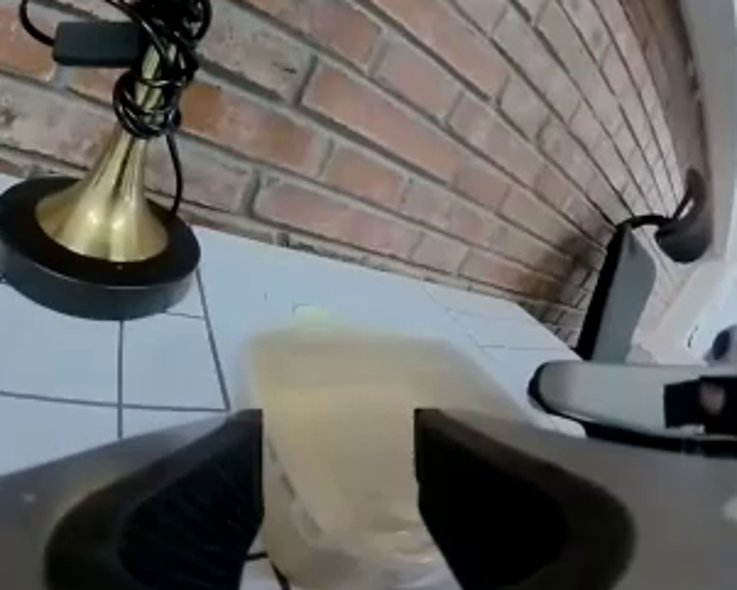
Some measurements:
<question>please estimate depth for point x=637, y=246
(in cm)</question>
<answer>74.0 centimetres</answer>
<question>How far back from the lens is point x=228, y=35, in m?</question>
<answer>0.241 metres</answer>
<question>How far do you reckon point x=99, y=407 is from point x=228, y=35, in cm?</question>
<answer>28.2 centimetres</answer>
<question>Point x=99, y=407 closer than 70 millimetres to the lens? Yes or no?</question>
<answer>no</answer>
